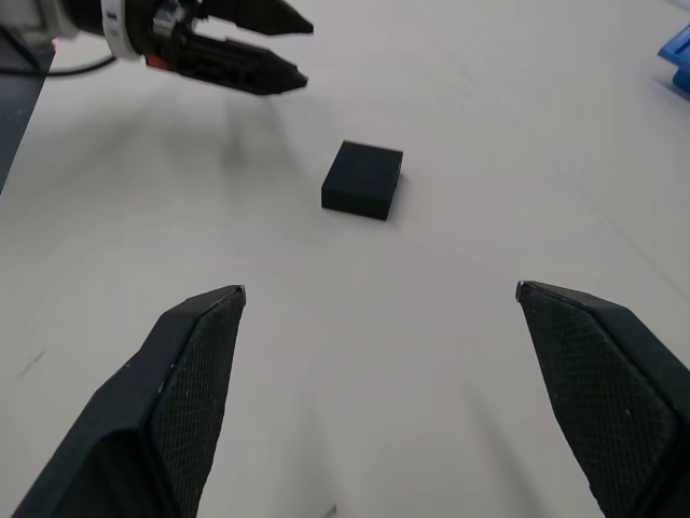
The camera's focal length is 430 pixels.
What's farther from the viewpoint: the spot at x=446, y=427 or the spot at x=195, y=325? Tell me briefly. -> The spot at x=446, y=427 is farther.
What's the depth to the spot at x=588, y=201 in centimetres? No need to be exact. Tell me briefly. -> About 31 centimeters.
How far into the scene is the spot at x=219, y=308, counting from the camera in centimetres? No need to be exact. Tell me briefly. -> 9 centimeters, roughly.
